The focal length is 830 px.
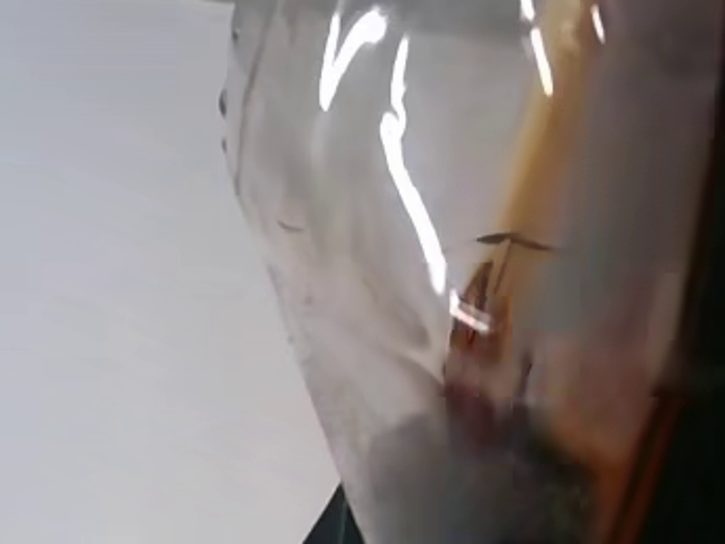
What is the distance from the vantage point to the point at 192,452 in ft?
1.45

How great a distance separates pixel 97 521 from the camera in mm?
420

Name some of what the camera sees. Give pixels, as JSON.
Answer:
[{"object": "bottle", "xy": [654, 282]}]

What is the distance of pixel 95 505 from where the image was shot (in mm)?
424

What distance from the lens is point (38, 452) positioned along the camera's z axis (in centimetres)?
43.4

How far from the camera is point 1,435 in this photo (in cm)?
43.5

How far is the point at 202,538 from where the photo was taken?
419 millimetres

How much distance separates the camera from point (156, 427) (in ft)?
1.47

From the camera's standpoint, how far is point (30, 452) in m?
0.43
